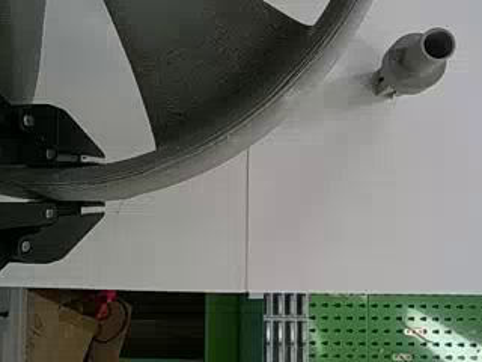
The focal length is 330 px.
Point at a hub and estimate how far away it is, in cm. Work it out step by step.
Pixel: (414, 64)
Endpoints: (397, 96), (431, 28)
Apparent size = √((431 − 397)² + (96 − 28)²) = 76 px
Real size ≈ 8.4 cm
Distance = focal length × real size ÷ apparent size = 330 × 8.4 ÷ 76 = 36.5 cm
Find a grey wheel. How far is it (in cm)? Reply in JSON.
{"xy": [214, 144], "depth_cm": 11.9}
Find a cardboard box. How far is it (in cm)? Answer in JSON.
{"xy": [57, 325], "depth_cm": 74.3}
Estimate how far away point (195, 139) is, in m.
0.121
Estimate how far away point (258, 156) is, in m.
0.452
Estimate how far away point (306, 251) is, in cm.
44.4
